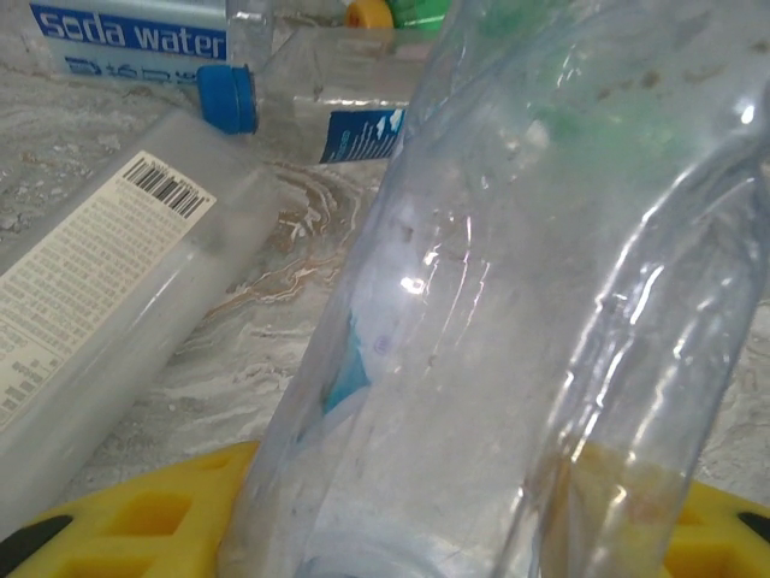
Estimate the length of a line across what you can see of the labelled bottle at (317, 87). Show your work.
Real size ≈ 6.3 cm
Opposite edges: (317, 28), (317, 163)
Size in pixels = 163 - 28 = 135 px
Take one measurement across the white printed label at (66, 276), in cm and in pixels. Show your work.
Real size ≈ 3.2 cm
Opposite edges: (35, 247), (108, 315)
Size in pixels = √((108 - 35)² + (315 - 247)²) = 100 px
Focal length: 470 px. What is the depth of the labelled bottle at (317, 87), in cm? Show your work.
Distance = focal length · real size / size in pixels = 470 · 6.3 / 135 = 21.9 cm
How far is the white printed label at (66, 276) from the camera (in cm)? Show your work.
Distance = focal length · real size / size in pixels = 470 · 3.2 / 100 = 15.0 cm
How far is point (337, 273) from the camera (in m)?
0.240
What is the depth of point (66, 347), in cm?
14.2
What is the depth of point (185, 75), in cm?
23.3
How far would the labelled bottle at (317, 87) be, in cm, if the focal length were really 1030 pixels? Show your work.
Distance = focal length · real size / size in pixels = 1030 · 6.3 / 135 = 48.1 cm
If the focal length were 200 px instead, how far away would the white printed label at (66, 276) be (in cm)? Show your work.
Distance = focal length · real size / size in pixels = 200 · 3.2 / 100 = 6.4 cm
